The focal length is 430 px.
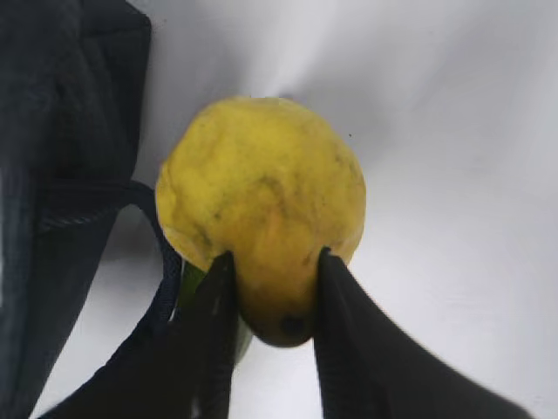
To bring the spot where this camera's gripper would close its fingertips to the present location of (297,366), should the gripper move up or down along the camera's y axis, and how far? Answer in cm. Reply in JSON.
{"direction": "down", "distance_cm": 7.9}

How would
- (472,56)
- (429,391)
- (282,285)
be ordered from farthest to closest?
1. (472,56)
2. (282,285)
3. (429,391)

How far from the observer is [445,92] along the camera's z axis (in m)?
0.238

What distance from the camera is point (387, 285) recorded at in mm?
248

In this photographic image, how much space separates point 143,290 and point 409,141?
0.642 feet

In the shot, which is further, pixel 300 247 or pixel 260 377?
pixel 260 377

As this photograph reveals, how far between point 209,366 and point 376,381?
0.026 metres

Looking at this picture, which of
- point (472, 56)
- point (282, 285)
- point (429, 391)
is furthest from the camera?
point (472, 56)

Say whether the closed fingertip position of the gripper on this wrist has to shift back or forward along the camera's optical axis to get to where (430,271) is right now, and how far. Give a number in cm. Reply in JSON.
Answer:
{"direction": "forward", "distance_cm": 12.1}

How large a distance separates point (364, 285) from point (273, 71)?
14.1 cm

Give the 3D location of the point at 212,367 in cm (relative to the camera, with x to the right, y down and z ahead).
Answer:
(-1.1, 2.7, 6.8)

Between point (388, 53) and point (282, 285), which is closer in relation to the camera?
point (282, 285)

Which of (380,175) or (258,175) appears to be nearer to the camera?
(258,175)

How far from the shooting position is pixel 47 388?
1.011 ft

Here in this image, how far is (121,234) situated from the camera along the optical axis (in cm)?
29.3

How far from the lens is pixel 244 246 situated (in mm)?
112

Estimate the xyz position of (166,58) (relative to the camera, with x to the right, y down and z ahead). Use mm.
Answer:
(-76, -89, 286)

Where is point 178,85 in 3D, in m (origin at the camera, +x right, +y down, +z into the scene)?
(-0.068, -0.071, 0.283)

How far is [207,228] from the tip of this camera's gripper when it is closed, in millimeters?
25

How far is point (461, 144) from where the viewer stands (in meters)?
0.236

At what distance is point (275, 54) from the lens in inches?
10.45

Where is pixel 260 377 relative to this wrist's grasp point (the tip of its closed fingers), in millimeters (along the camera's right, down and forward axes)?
(-12, 89, 146)

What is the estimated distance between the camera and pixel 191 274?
9.23 inches

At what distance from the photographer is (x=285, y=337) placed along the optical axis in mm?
110

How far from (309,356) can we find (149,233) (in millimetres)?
130

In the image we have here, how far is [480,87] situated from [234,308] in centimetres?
20.1

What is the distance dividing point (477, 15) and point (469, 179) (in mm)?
89
